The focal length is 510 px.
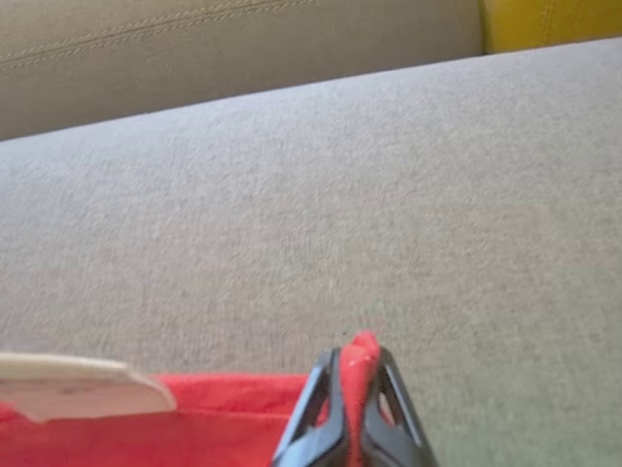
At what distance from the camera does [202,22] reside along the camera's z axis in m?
0.447

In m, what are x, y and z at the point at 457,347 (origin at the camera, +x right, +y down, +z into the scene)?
(0.046, 0.036, 0.155)

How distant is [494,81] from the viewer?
0.243m

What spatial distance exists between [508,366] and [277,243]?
97 millimetres

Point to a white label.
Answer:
(58,382)

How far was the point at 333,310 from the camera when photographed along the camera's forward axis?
17.4 centimetres

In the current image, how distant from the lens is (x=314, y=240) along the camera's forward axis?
19.7 cm

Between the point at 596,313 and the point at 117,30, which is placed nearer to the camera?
the point at 596,313

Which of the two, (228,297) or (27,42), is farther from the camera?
(27,42)

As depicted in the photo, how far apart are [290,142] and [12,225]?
0.135 metres

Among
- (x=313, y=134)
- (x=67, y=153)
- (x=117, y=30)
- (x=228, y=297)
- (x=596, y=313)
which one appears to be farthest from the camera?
(x=117, y=30)

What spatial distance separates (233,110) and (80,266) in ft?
0.360

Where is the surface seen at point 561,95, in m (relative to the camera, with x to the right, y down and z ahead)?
(0.109, -0.060, 0.226)

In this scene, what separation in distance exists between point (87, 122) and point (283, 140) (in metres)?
0.296

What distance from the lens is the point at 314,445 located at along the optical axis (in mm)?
79

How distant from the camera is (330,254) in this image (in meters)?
0.191

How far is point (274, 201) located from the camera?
0.217m

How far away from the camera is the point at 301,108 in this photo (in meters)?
0.260
